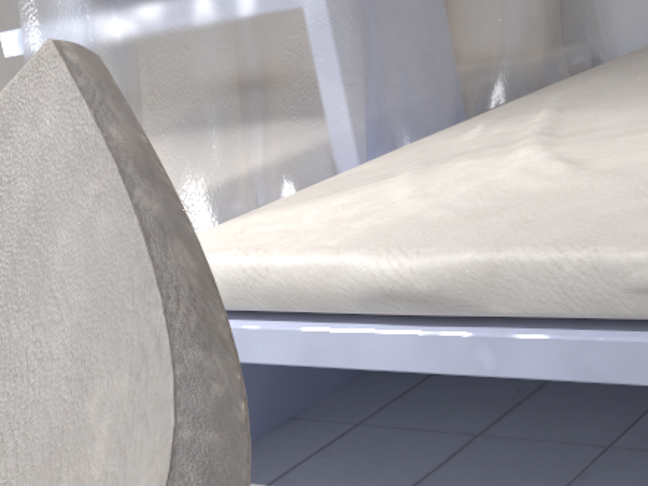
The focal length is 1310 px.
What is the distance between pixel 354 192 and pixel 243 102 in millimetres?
330

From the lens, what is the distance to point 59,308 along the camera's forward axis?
36.8 inches

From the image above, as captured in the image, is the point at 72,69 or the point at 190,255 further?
the point at 72,69

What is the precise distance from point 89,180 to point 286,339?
876 millimetres

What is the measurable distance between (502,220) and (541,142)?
450 mm

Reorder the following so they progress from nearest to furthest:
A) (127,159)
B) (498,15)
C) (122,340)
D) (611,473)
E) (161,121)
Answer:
(122,340), (127,159), (611,473), (161,121), (498,15)

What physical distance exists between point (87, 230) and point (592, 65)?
2.88m

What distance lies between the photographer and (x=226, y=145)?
2258 mm

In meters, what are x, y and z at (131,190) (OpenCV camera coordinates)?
(-0.13, -0.04, 0.90)

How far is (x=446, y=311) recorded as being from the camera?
162cm

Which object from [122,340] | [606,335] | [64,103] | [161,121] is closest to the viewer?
[122,340]

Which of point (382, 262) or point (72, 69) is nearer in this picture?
point (72, 69)

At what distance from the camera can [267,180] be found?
2425 millimetres

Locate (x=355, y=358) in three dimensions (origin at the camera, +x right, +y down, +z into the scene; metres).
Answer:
(0.04, 0.15, 1.72)

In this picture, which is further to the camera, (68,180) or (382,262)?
(382,262)

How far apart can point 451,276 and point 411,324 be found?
0.12 meters

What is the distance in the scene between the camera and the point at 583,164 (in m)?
1.89

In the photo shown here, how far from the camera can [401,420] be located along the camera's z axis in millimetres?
2211

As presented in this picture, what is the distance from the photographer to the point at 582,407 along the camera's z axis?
6.88 ft

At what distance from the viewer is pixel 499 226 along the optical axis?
166 centimetres

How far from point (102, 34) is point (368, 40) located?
2.26 feet

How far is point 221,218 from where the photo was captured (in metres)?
2.22

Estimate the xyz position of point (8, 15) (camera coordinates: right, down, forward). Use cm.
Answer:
(-112, -81, 461)
